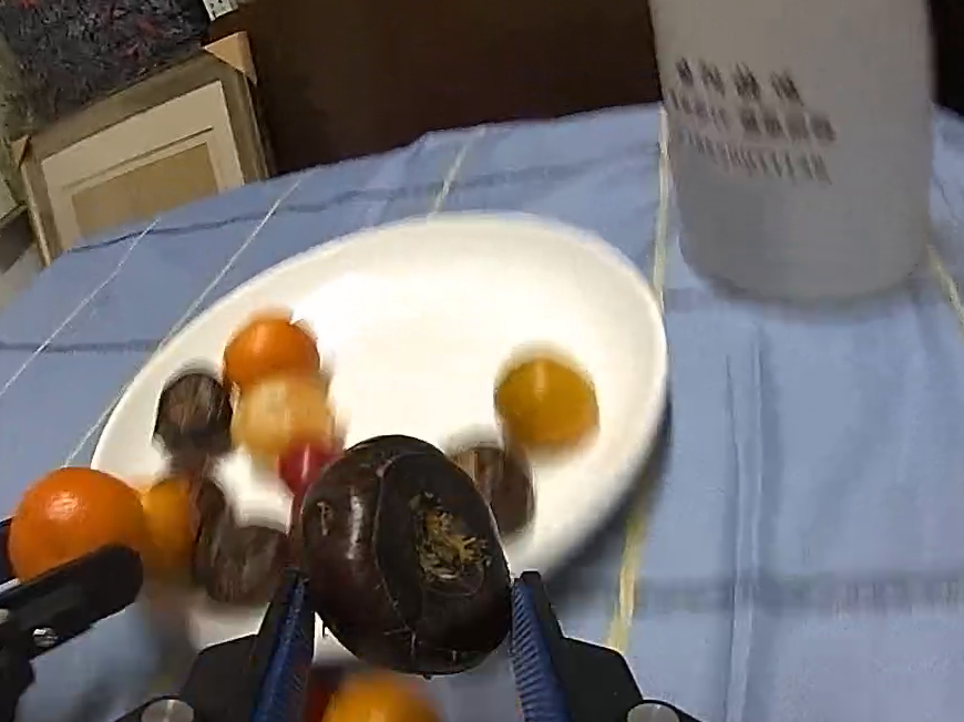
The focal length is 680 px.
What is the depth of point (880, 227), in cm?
24.1
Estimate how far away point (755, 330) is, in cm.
28.1
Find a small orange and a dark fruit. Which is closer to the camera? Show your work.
Small orange: at (270, 346), depth ≈ 30.0 cm
Dark fruit: at (406, 565), depth ≈ 11.5 cm
Depths: 11.5 < 30.0
Closer: dark fruit
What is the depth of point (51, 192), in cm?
130.0
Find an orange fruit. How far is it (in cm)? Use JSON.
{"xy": [73, 511], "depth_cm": 17.7}
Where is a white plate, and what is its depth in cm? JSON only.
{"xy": [418, 310], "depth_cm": 35.4}
